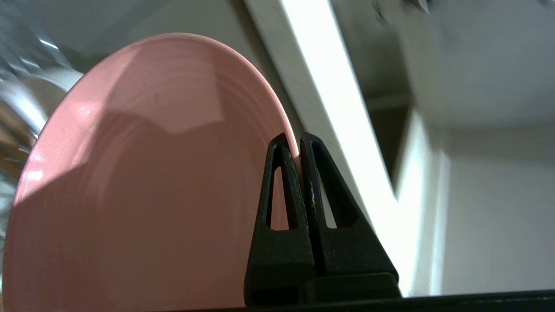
How much distance separates the camera from the spot at <459, 257> (inches)? Tell me briefly.
Answer:
Approximately 23.0in.
From the spot at <446, 159>, how far is the spot at <433, 188> (inches)? Tell me briefly.
Answer:
5.6in or so.
Which object has the greater depth, the spot at <510, 285> or the spot at <433, 188>? Tell me briefly.
Answer:
the spot at <433, 188>
Out of the spot at <446, 159> and the spot at <507, 264>, which is closer in? Answer in a sentence.
Answer:
The spot at <507, 264> is nearer the lens.
